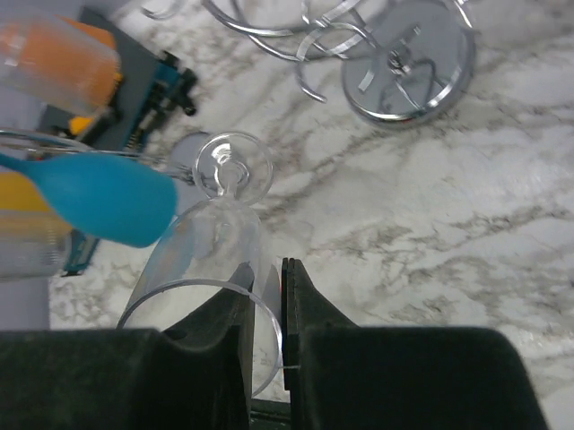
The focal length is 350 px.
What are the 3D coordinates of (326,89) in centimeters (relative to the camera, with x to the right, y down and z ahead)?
(4.7, -16.8, 46.0)

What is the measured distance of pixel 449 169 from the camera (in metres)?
0.380

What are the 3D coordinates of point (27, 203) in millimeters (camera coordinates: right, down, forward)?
(-295, -16, 391)

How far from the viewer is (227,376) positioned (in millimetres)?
64

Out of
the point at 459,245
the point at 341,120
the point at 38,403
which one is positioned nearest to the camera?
the point at 38,403

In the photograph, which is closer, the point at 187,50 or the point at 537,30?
the point at 537,30

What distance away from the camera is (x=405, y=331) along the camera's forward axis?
0.034m

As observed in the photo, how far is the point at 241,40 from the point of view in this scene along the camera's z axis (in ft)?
1.758

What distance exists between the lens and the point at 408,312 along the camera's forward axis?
39.5 cm

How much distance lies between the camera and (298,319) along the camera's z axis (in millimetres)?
82

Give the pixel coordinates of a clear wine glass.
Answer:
[212, 241]

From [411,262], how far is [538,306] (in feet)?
0.409

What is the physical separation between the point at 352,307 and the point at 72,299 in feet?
2.067

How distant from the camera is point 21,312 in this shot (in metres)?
0.787

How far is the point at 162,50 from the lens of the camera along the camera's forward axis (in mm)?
575

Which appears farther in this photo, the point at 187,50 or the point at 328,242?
the point at 187,50

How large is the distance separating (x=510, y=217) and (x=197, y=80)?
494 millimetres

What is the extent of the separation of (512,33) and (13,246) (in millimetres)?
521
